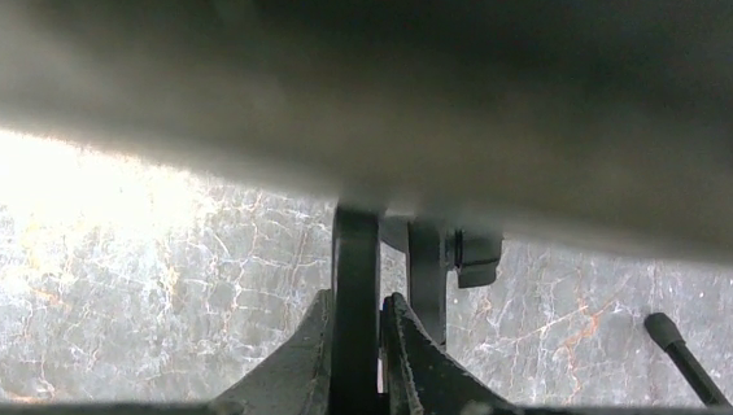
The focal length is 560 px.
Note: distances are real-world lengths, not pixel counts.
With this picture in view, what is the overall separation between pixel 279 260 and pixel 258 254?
0.042 feet

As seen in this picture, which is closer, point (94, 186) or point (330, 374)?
point (330, 374)

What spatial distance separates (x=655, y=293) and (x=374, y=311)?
0.38 metres

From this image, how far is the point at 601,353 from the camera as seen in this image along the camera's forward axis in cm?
39.6

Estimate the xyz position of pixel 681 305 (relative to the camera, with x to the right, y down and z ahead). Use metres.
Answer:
(0.231, 0.072, 0.403)

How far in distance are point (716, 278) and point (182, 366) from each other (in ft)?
1.25

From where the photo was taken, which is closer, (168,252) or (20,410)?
(20,410)

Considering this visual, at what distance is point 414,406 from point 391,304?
0.06 metres

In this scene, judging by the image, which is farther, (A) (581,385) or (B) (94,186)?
(A) (581,385)

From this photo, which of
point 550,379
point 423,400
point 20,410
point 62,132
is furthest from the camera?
point 550,379

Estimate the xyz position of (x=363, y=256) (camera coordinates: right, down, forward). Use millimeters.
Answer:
(0, 8, 87)

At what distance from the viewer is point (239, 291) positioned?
342 millimetres

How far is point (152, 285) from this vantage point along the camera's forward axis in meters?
0.33

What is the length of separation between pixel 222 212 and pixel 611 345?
0.939 ft

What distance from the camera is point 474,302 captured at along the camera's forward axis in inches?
14.63

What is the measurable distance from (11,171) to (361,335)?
0.30 metres

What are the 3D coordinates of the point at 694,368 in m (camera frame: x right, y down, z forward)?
(0.215, 0.106, 0.358)

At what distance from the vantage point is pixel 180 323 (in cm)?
33.8

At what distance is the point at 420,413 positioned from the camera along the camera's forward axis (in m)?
0.07

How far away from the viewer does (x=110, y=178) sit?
0.32 meters

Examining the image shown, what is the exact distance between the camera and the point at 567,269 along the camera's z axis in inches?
15.01

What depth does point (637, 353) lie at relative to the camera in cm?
40.1

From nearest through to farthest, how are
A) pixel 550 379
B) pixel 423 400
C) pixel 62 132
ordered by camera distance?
1. pixel 423 400
2. pixel 62 132
3. pixel 550 379
